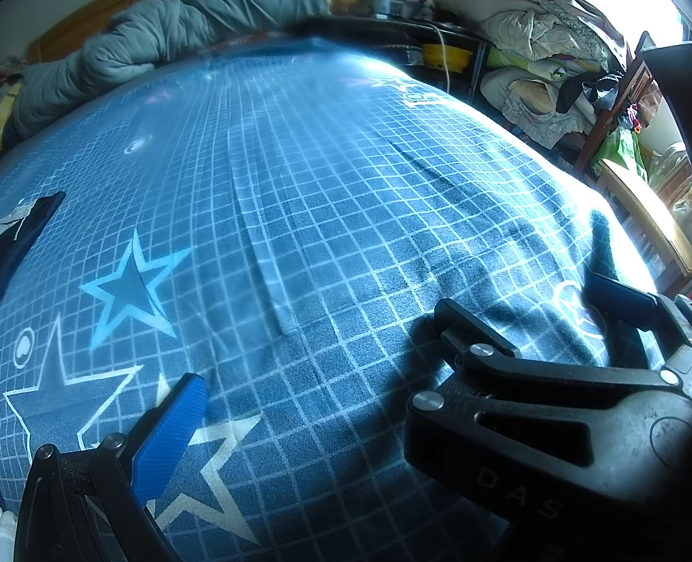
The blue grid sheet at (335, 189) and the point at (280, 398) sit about 0.13 m from each other.
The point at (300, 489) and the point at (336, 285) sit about 0.09 m from each other.
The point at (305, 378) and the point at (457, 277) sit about 0.09 m from each other.
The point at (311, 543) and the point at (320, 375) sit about 0.07 m from each other.
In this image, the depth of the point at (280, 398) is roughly 0.11 m.
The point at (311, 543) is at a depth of 0.08 m.
